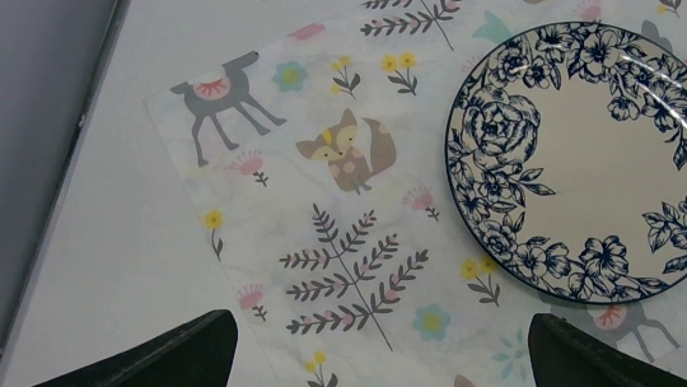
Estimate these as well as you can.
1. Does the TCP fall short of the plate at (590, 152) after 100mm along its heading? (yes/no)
Yes
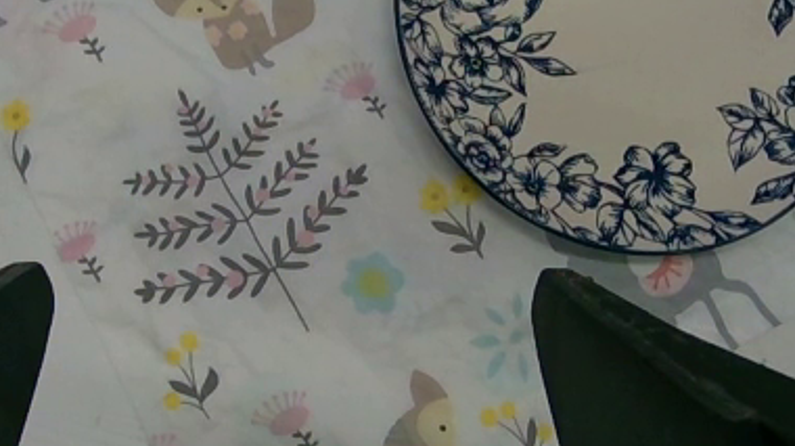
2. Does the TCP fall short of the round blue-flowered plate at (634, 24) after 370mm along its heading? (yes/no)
No
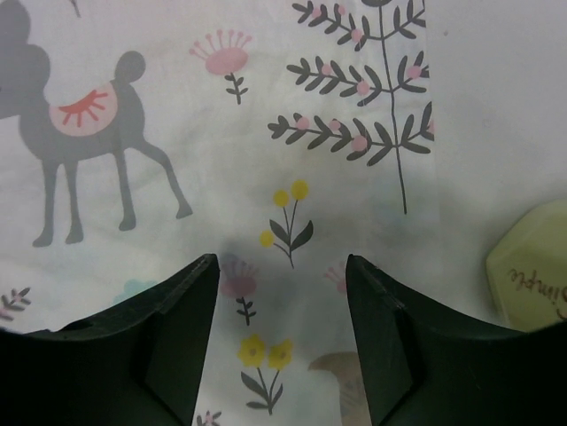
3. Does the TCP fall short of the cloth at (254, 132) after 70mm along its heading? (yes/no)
No
